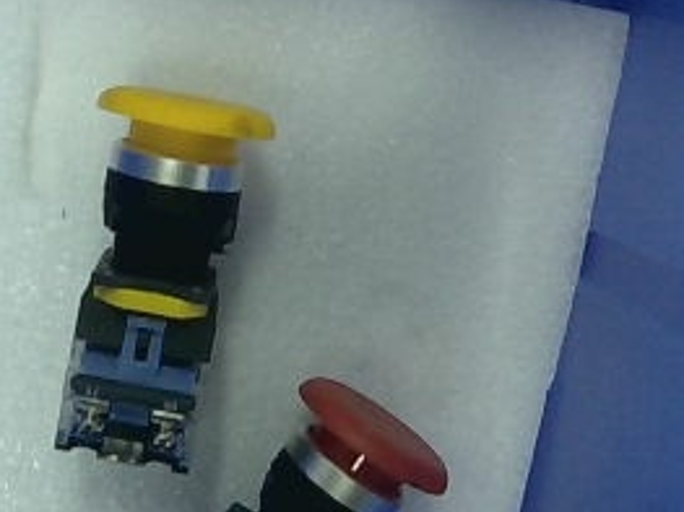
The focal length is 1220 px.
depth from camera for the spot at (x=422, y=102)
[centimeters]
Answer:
29.1 cm
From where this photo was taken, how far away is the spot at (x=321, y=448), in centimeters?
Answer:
26.8 cm
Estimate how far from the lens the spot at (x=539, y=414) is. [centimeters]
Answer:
30.9 cm
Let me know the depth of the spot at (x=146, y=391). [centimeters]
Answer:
26.0 cm
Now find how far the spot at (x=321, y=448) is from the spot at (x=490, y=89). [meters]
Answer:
0.094 m
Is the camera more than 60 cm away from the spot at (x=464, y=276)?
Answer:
No
